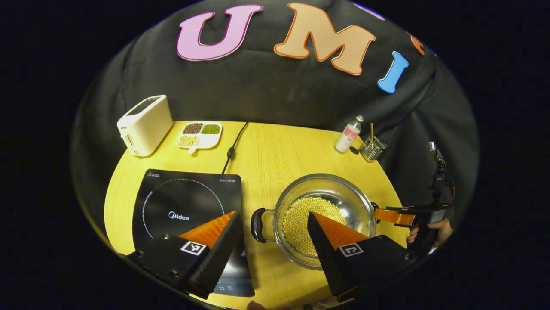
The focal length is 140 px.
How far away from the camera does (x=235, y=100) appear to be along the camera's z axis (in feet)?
1.513

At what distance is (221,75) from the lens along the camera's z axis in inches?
14.33

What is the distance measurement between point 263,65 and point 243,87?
0.376 feet

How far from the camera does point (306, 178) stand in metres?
0.303

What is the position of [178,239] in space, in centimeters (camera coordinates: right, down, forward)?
(-6.8, 6.5, 6.1)

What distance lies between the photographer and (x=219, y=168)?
367 mm

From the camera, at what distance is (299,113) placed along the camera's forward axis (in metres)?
0.550

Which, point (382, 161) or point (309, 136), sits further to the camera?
point (382, 161)

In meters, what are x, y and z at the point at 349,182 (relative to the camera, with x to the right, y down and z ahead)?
(0.196, 0.074, 0.322)

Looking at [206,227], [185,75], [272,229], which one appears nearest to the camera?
[206,227]

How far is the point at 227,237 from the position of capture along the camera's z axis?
0.095m

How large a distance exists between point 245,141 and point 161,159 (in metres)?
0.307

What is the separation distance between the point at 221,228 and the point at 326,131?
0.654 m

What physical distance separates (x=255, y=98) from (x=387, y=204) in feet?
2.323

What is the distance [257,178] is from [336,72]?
50.4 centimetres

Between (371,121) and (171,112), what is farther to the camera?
(371,121)

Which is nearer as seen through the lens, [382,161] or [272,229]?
[272,229]

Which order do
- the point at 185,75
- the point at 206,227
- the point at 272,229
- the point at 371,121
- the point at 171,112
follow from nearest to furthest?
the point at 206,227 → the point at 272,229 → the point at 185,75 → the point at 171,112 → the point at 371,121

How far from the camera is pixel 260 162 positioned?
0.421 metres

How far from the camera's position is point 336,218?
30.4 cm

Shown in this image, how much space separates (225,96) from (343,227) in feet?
1.757

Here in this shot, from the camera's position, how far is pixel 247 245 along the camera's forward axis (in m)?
0.237

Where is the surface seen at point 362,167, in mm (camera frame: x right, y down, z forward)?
(381, 47, 511)
